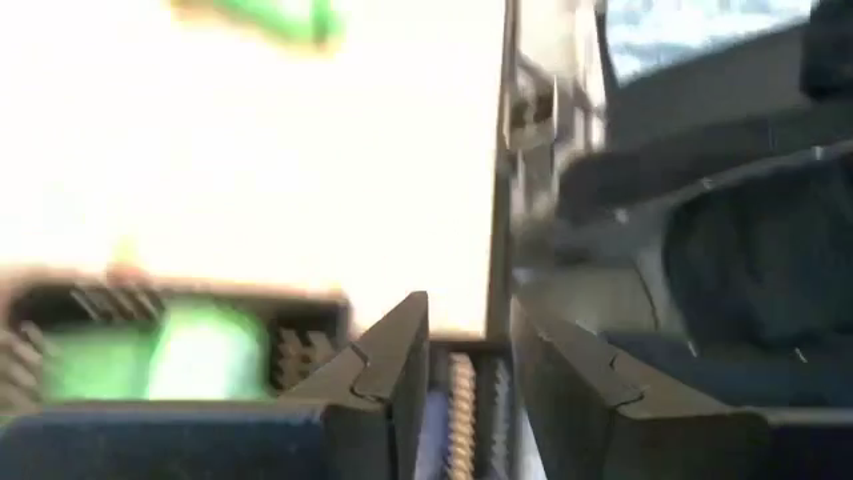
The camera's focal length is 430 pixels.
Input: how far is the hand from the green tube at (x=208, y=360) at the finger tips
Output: The fingertips are 4.4 inches from the green tube at (x=208, y=360).
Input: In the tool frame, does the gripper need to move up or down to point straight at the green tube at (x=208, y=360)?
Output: In the tool frame, pointing straight at the green tube at (x=208, y=360) requires the gripper to move down.
